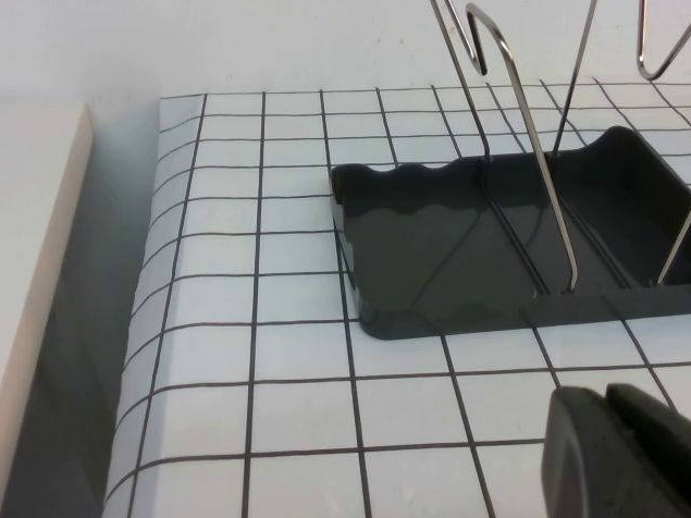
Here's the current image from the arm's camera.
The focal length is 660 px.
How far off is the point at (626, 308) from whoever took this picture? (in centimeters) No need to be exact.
About 37 centimeters.

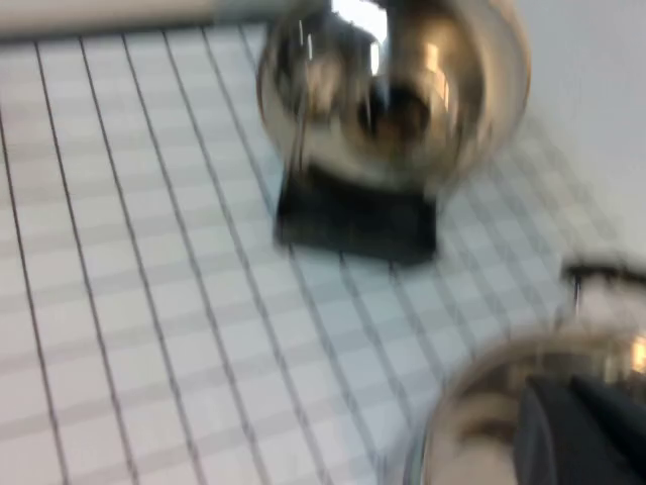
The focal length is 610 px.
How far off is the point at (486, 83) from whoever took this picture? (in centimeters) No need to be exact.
About 47 centimeters.

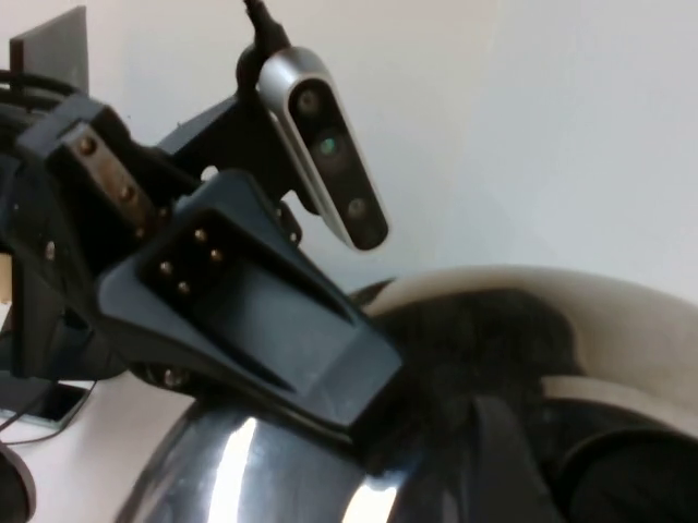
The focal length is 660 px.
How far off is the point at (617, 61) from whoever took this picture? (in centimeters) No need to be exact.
About 75 centimeters.

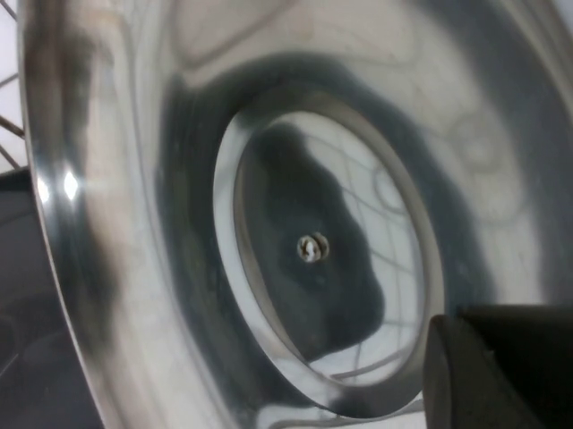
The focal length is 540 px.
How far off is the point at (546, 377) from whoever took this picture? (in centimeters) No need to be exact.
About 10 centimeters.

